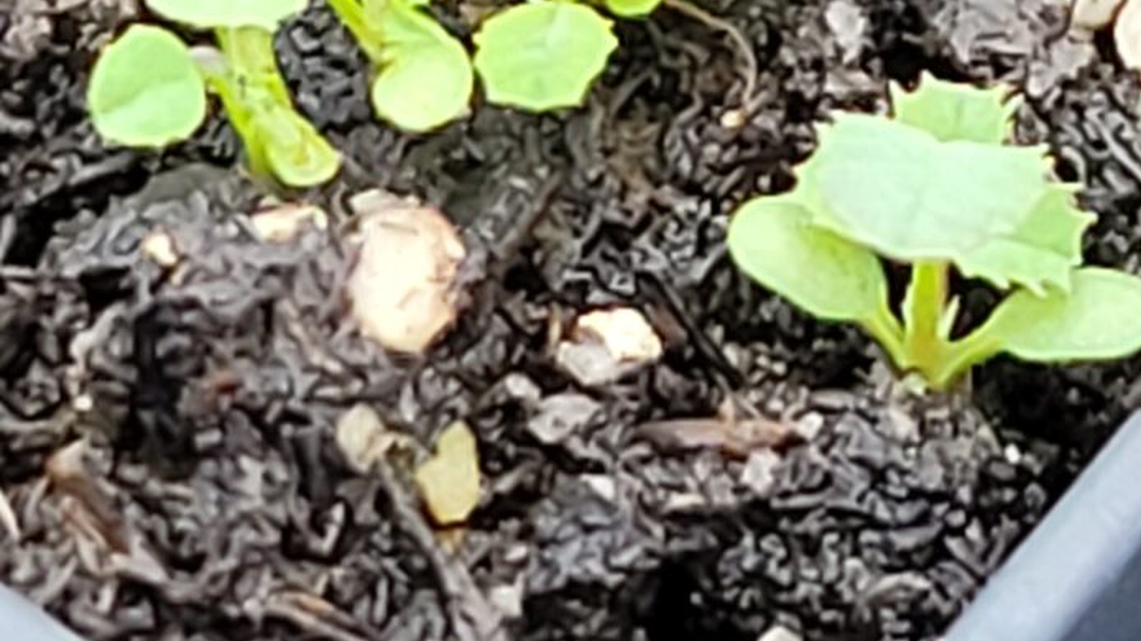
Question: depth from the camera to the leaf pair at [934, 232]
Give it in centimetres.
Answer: 17.1 centimetres

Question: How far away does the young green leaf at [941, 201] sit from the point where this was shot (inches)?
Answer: 6.7 inches

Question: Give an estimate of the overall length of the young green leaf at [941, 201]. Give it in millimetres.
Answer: 13 millimetres

